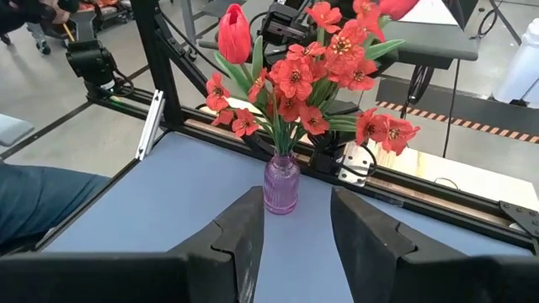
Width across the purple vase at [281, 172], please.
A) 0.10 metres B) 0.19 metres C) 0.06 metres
C
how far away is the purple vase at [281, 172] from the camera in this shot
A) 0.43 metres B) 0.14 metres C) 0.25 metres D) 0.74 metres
A
